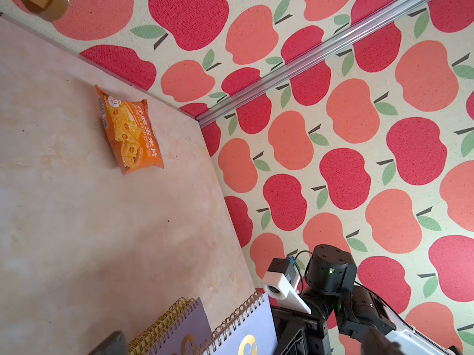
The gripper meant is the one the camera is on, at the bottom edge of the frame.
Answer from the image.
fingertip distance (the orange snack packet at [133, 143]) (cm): 38.5
